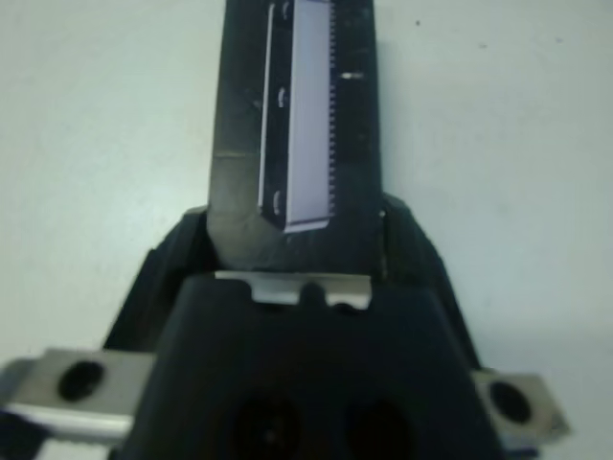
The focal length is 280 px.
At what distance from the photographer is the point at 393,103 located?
4.69 inches

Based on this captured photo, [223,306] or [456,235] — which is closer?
[223,306]

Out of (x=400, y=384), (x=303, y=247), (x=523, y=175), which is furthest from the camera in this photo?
(x=523, y=175)

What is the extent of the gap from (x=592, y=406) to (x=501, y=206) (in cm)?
7.7

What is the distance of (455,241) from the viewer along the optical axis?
0.11 metres

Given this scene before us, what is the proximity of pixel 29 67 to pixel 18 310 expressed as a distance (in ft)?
0.39

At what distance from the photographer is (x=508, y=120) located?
0.11 m

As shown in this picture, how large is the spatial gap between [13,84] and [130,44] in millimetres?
63

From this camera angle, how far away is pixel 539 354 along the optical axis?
98 millimetres

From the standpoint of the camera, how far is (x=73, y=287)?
11.3 centimetres

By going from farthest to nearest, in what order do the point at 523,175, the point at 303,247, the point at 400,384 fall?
the point at 523,175, the point at 303,247, the point at 400,384

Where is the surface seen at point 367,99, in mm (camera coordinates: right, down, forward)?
(26, -46, 97)

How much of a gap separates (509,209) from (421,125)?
4.7cm

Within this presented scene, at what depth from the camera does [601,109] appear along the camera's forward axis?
0.11 meters

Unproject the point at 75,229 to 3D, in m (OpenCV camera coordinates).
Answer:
(-0.091, -0.001, 0.117)

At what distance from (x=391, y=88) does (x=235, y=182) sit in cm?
8.0

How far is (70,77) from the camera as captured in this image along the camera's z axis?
0.13 metres

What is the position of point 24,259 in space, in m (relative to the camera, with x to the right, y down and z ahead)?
(-0.113, 0.011, 0.116)

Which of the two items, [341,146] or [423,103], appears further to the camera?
[423,103]

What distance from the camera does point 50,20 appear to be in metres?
0.14

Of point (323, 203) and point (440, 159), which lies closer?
point (323, 203)

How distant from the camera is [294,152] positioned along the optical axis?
9.5 centimetres

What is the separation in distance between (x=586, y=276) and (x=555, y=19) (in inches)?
4.59
